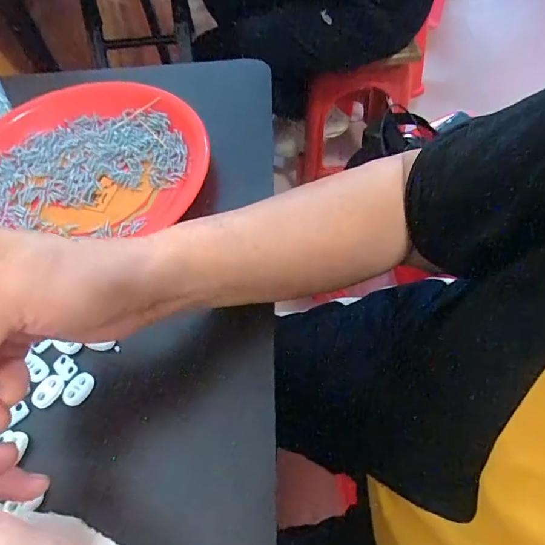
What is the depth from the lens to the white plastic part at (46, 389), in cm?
28.5
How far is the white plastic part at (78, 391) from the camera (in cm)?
28.4
